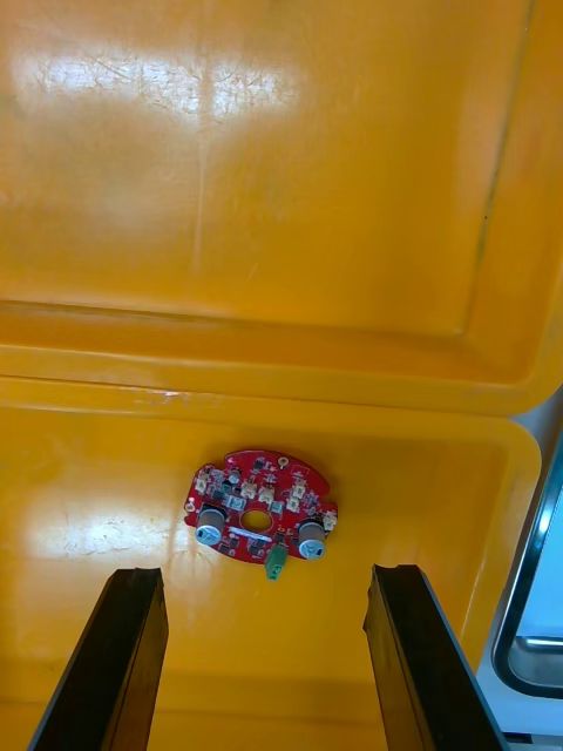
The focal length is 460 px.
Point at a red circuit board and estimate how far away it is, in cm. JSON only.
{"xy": [290, 494], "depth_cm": 27.2}
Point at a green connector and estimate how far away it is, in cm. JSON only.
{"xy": [276, 559], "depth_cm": 28.7}
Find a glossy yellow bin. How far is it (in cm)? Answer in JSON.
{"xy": [79, 486], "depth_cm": 28.7}
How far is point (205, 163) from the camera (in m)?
0.236
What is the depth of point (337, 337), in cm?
25.1
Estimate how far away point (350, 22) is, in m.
0.217
